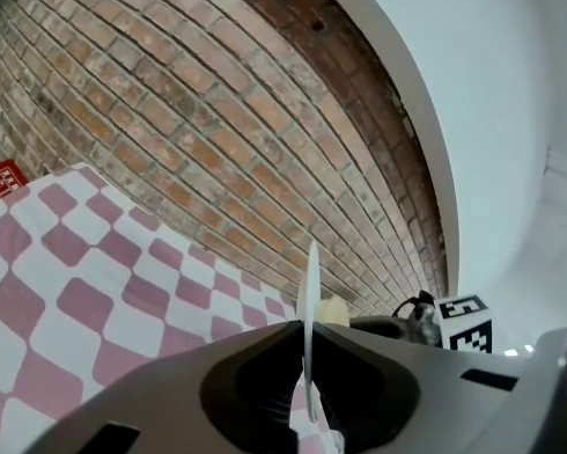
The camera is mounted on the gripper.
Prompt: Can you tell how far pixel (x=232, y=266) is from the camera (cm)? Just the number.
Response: 54.2

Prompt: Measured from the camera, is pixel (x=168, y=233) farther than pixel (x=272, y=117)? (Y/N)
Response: Y.

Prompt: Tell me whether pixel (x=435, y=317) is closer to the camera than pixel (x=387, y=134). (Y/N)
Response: Y.

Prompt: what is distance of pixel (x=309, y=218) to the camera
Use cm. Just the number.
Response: 51.5

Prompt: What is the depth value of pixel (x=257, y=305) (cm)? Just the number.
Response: 49.3

